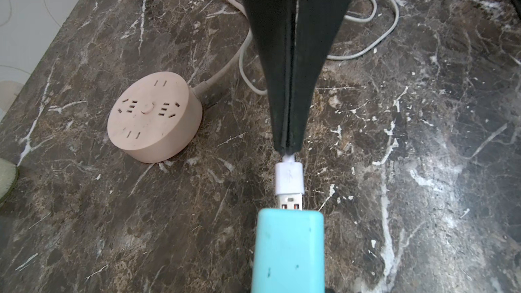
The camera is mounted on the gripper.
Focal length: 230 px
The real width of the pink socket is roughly 9.2 centimetres.
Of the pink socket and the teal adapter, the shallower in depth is the teal adapter.
